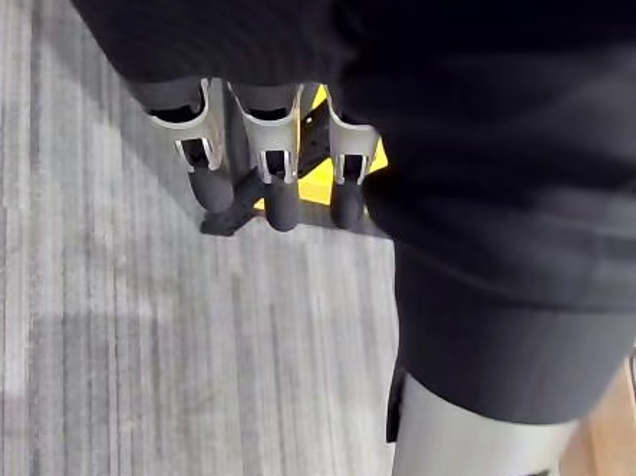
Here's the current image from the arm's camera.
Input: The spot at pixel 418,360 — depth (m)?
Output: 0.077m
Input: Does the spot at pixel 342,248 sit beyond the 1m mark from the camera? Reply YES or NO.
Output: NO
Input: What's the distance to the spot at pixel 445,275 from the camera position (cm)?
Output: 6.4cm
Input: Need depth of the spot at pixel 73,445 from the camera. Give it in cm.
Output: 52.4cm
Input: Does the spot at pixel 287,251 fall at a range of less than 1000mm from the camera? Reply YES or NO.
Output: YES
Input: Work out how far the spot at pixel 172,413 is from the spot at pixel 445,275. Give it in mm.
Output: 602mm
